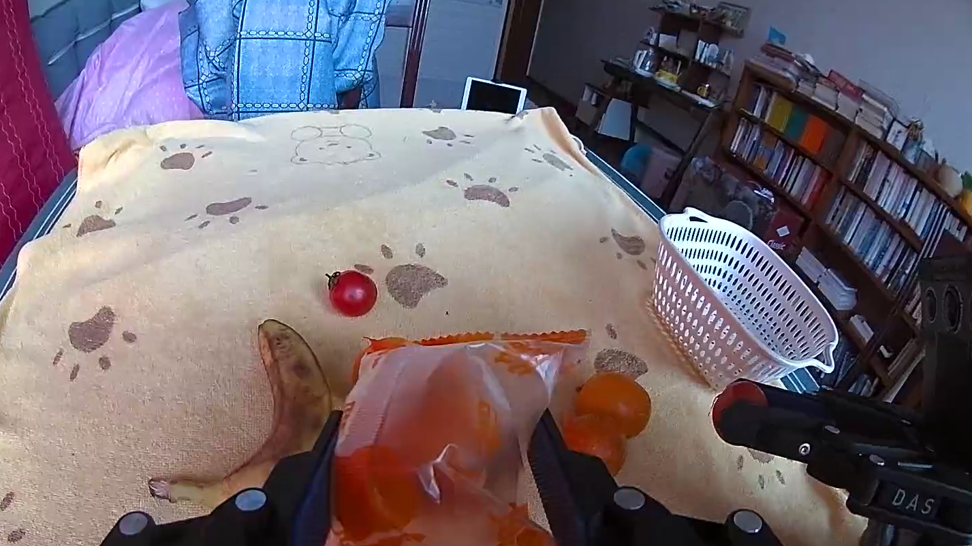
Mirror the photo across its vertical centre line. From the white tablet, which way is the spotted banana now, left or right? Return JSON.
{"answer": "right"}
If you counted objects on each side of the photo's vertical midline, which side's count, right or left, would leave out the spotted banana? Return JSON.
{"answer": "right"}
In a coordinate system for this image where y increases upward, would the cherry tomato seen at 352,293 get a lower y value than the white tablet? Return JSON.
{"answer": "yes"}
Reading the photo row by row from the bottom, which of the white tablet or the cherry tomato seen at 352,293 would you reach first? Return JSON.
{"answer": "the cherry tomato"}
